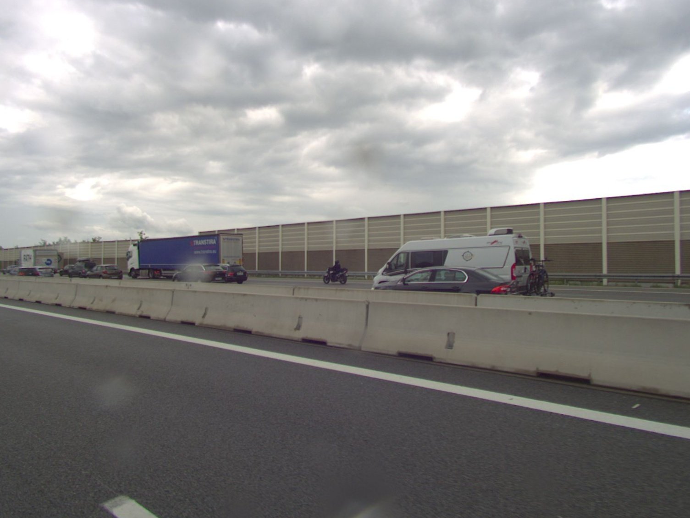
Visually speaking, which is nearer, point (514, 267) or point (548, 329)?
point (548, 329)

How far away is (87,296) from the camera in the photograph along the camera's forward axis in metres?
14.4

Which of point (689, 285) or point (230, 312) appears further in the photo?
point (689, 285)

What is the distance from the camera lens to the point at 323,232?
159ft

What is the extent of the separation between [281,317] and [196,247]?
1324 inches

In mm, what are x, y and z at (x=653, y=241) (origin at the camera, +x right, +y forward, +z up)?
(19877, 30967, 1139)

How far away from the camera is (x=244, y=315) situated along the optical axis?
956 cm

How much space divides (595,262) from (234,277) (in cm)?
2513

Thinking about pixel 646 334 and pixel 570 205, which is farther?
pixel 570 205

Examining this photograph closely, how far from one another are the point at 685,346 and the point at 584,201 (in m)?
31.9

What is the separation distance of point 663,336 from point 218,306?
26.1 ft

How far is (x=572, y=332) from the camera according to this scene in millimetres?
5803

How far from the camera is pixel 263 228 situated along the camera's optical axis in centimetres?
5385

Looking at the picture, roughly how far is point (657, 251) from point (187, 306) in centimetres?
3097

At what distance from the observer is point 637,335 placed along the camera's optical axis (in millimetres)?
5405

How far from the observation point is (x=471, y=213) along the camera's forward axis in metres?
38.7

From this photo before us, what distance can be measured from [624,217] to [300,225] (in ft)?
98.2

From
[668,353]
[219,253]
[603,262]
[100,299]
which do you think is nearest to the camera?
[668,353]

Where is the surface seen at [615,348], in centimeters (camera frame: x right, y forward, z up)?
(309, 548, -100)

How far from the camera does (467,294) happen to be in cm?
1111

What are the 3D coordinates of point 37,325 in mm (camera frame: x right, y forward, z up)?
(-7557, 10791, -1586)

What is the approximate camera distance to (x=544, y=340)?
5.97m

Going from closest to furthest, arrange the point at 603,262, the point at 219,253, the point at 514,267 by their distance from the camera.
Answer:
1. the point at 514,267
2. the point at 603,262
3. the point at 219,253
